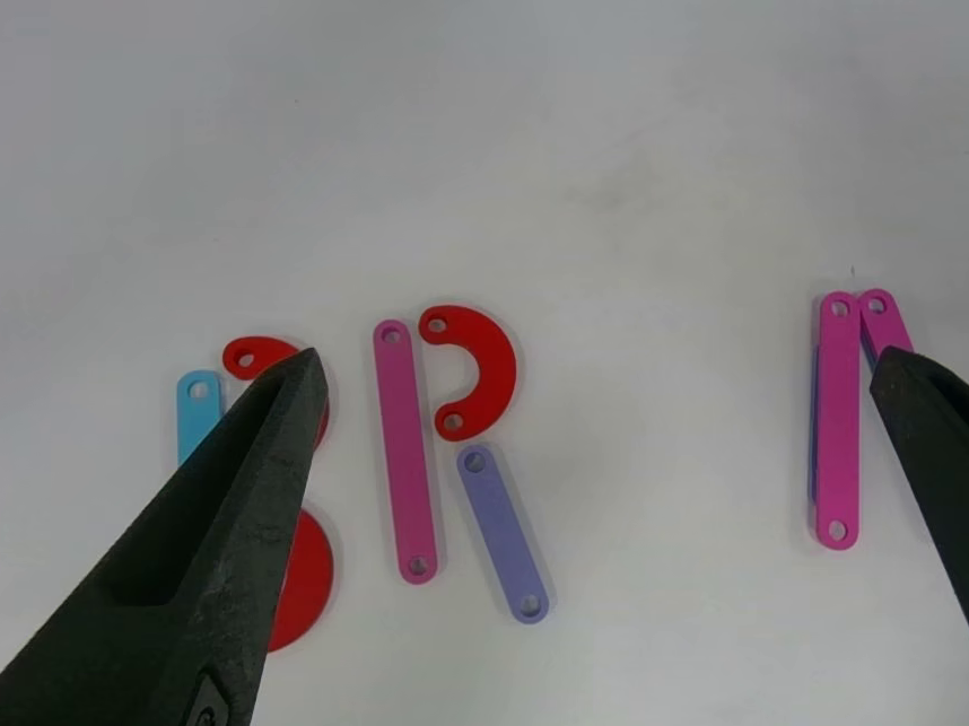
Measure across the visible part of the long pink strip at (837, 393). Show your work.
Physical span ~ 13.1 cm
Opposite edges: (836, 549), (838, 293)
Span in the image = sqrt((838 - 836)**2 + (549 - 293)**2) = 256 px
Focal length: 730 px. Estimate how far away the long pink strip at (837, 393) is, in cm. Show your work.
Distance = focal length * physical span / span in the image = 730 * 13.1 / 256 = 37.4 cm
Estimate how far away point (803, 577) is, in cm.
34.7
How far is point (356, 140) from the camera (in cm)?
39.9
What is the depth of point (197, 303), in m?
0.37
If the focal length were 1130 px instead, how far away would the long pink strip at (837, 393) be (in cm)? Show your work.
Distance = focal length * physical span / span in the image = 1130 * 13.1 / 256 = 57.8 cm
